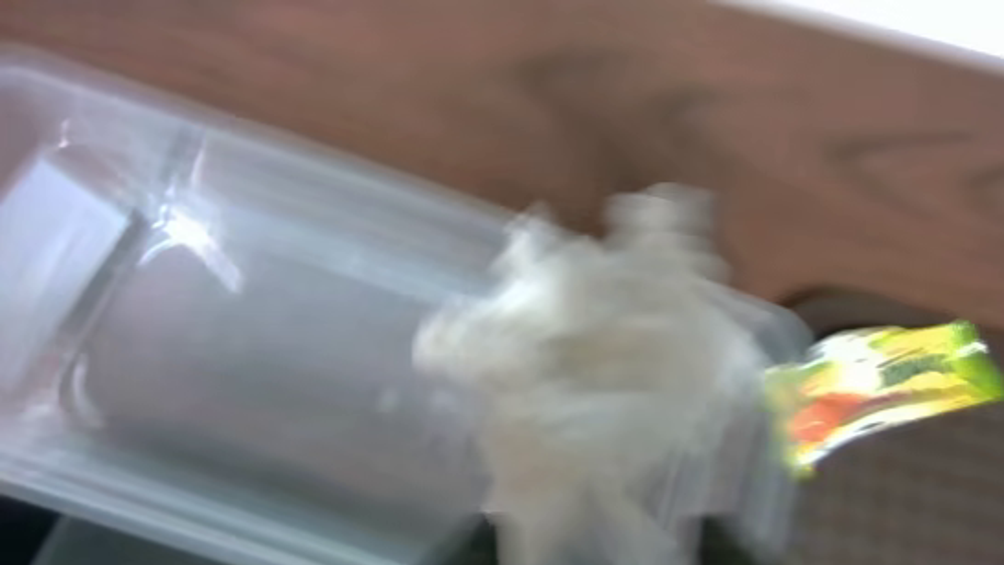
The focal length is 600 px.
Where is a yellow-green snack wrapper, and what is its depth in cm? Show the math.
Location: (885, 376)
Edge pixels: (861, 330), (896, 423)
Apparent span = √((896 − 861)² + (423 − 330)²) = 99 px
True span ≈ 5.1 cm
Depth = focal length × true span / apparent span = 600 × 5.1 / 99 = 30.9 cm
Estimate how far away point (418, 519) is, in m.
0.28
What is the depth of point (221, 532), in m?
0.27
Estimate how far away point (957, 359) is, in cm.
31.4
